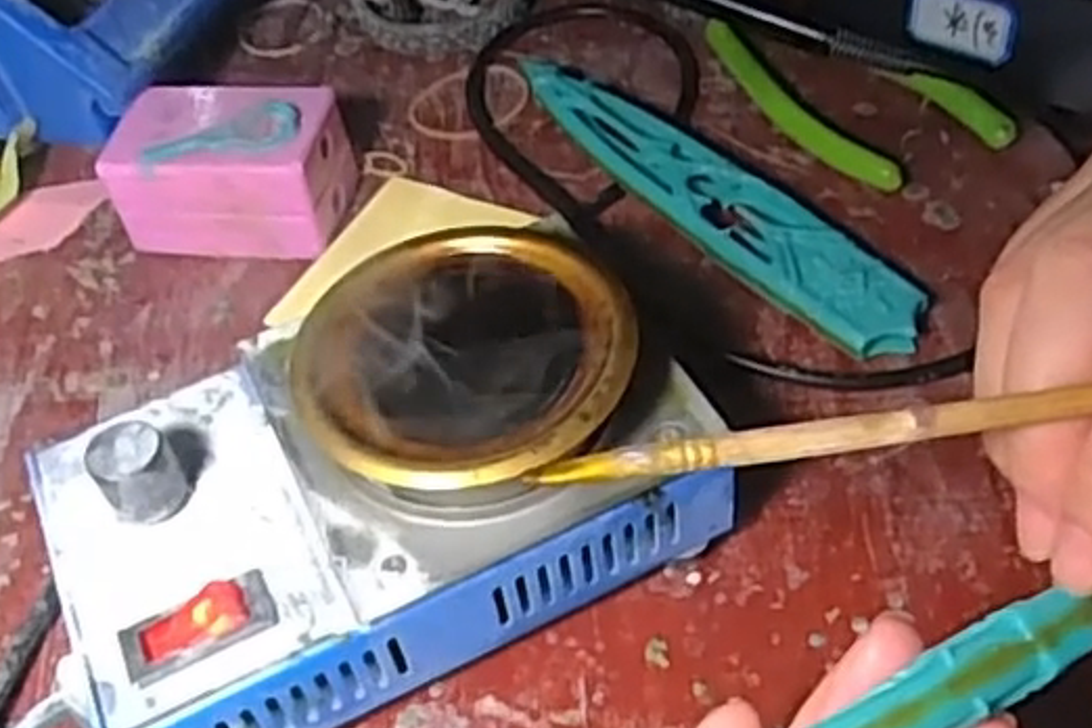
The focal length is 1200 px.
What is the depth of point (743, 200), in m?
0.38
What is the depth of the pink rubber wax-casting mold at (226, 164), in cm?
39.4
